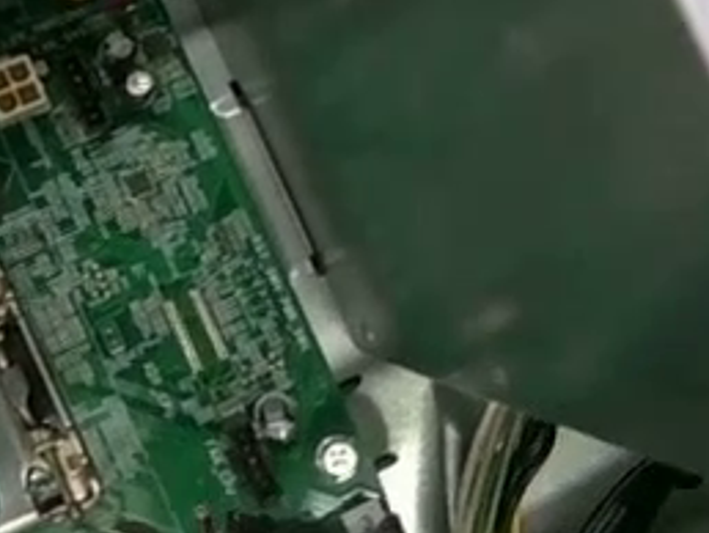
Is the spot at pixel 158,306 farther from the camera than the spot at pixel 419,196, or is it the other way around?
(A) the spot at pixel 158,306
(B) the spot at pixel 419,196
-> (A) the spot at pixel 158,306
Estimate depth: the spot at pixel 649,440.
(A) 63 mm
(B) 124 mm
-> (B) 124 mm
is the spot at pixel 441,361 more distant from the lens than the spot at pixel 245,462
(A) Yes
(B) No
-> (B) No
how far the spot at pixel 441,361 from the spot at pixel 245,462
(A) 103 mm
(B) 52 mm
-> (B) 52 mm
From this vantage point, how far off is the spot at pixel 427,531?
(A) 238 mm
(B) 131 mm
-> (A) 238 mm
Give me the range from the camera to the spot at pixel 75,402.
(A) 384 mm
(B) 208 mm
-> (B) 208 mm
